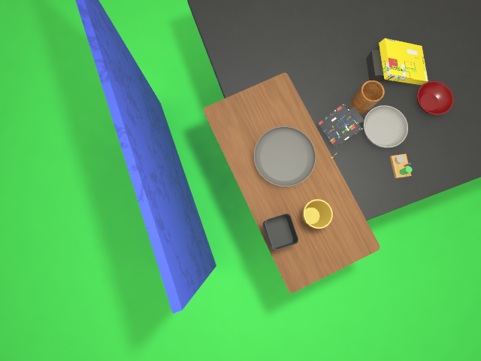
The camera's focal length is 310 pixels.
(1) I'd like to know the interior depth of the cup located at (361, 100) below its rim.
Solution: 0.091 m.
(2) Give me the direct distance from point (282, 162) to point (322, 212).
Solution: 0.186 m.
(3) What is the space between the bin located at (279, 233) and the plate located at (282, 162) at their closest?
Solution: 0.081 m.
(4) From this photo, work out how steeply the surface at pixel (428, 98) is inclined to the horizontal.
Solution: 0 degrees.
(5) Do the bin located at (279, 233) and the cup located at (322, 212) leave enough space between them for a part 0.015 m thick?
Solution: Yes.
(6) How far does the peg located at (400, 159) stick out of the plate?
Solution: 0.014 m.
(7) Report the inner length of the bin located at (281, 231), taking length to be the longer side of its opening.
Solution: 0.082 m.
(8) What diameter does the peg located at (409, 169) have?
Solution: 0.018 m.
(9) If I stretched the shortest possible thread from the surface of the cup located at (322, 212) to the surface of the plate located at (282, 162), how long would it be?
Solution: 0.067 m.
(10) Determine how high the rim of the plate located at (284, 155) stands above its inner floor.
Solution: 0.020 m.
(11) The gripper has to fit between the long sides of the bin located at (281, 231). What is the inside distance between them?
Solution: 0.070 m.
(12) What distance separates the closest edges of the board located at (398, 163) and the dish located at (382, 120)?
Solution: 0.025 m.
